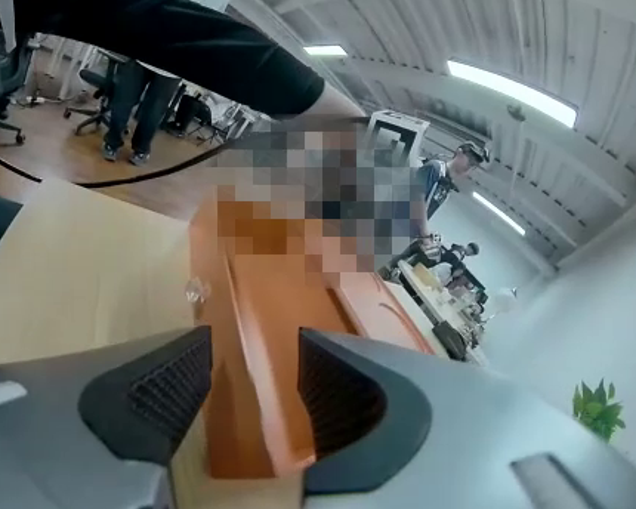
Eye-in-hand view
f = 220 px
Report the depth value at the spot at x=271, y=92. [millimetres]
Estimated at 252 mm.
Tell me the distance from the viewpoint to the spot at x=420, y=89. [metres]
Close to 2.802 m.
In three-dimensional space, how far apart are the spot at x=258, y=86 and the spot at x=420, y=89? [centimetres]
Straight line: 376.3 cm.
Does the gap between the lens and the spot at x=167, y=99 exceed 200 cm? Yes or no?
no
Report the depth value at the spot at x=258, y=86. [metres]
The depth is 0.241 m.
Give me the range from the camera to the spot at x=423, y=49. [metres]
Maybe 2.291 m.
